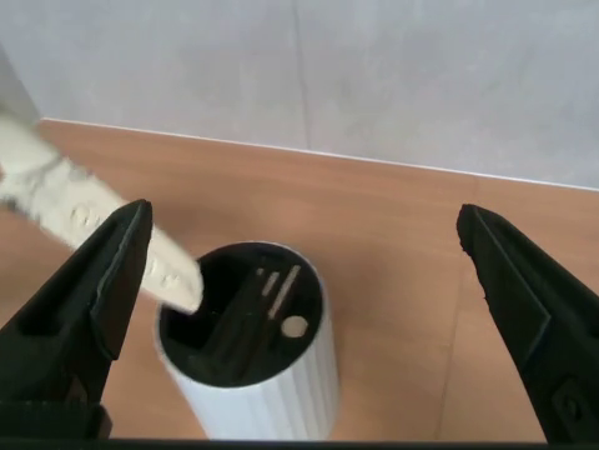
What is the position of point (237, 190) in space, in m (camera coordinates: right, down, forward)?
(-0.123, -0.067, 0.796)

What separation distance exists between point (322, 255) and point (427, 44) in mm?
345

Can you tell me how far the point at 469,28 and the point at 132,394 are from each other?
65.5 centimetres

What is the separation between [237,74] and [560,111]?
1.698 ft

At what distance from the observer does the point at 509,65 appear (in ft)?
1.849

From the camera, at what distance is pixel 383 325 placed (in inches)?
21.72

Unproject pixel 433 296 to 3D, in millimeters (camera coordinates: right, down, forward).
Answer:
(185, 100, 574)

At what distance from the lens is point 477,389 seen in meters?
0.476

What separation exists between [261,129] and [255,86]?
0.303 ft

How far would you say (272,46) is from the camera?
0.679 metres

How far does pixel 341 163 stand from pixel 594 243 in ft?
1.356

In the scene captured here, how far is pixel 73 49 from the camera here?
868 mm

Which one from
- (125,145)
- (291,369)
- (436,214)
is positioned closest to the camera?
(291,369)

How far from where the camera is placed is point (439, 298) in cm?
57.1

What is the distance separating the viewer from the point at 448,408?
1.526ft

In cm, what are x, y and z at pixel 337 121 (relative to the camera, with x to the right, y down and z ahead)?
(6.7, -18.4, 73.4)

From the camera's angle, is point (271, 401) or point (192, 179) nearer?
point (271, 401)

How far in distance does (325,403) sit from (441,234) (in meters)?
0.362

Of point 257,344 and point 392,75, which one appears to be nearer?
point 257,344

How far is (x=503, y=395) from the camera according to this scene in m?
0.467

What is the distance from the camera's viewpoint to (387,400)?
47.9 cm

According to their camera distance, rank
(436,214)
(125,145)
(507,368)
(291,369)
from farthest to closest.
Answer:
(125,145) → (436,214) → (507,368) → (291,369)

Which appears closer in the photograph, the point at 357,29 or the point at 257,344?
the point at 257,344
